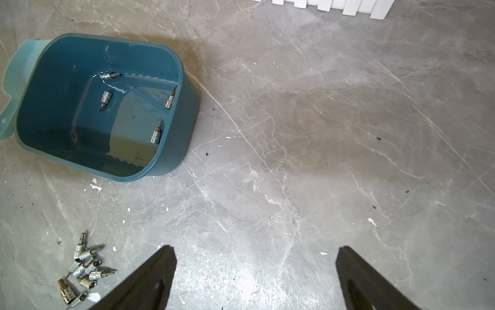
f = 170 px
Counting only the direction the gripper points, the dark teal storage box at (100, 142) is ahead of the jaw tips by 8 inches.
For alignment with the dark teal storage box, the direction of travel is left.
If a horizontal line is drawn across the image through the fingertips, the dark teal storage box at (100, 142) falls above it.
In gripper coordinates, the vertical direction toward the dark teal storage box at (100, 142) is down.
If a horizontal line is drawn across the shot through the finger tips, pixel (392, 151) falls above it.
